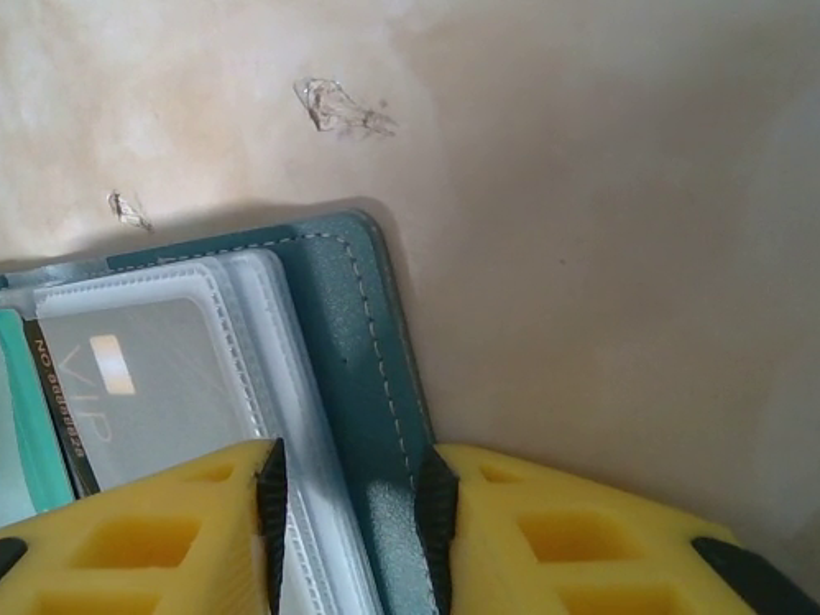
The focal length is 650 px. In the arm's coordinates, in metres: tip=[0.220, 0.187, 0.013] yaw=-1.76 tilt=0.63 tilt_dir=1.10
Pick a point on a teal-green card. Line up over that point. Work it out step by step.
Teal-green card: at (25, 443)
Going straight down, the gripper lands at: (368, 465)
Offset right in the picture: about -0.083 m
Offset up in the picture: about -0.024 m (as if seen from straight overhead; perspective puts the point's pixel above the landing spot)
Picture right, in the arm's axes = (cos(yaw), sin(yaw)) = (cos(-1.76), sin(-1.76)) = (-0.188, -0.982)
Picture up, in the arm's axes = (-sin(yaw), cos(yaw)) = (0.982, -0.188)
Move = offset right * picture right + offset up * picture up = -0.083 * (-0.188, -0.982) + (-0.024) * (0.982, -0.188) = (-0.008, 0.086) m
Goal = tip + move = (0.220, 0.187) + (-0.008, 0.086) = (0.212, 0.273) m
Length of the move = sqrt((-0.008)^2 + 0.086^2) = 0.086 m
Lined up before the move (within 0.02 m)? 0.086 >= 0.02, so no
